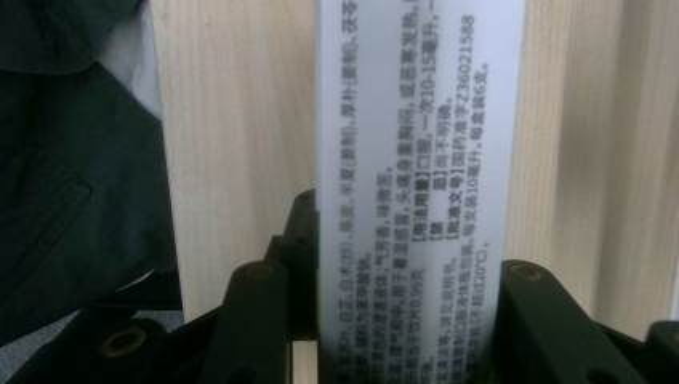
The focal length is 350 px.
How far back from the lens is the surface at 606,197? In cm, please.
15.0 cm, roughly.

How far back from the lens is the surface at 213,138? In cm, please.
13.7 cm, roughly.

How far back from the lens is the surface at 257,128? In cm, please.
13.7 cm, roughly.

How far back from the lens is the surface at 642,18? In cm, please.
13.4 cm, roughly.

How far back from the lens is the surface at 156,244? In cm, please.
23.5 cm, roughly.

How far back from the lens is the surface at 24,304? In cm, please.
21.8 cm, roughly.

